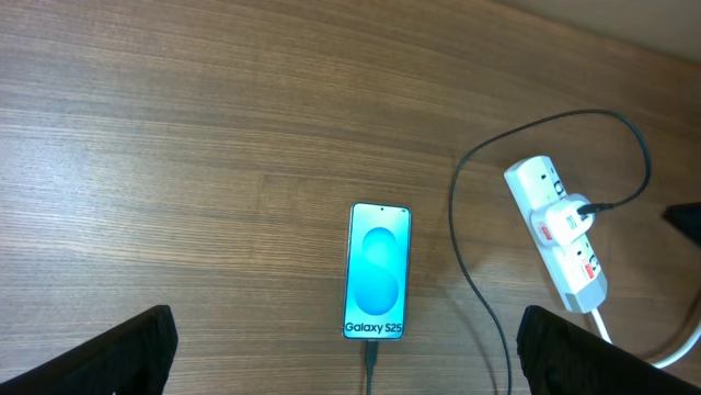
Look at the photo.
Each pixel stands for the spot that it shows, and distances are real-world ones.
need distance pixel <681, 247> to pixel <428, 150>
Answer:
0.444 m
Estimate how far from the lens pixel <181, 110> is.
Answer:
0.364 m
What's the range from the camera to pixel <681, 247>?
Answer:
0.538 m
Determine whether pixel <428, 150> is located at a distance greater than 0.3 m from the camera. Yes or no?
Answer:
yes
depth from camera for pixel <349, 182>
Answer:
0.404 m
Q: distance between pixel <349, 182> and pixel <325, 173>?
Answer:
0.029 m
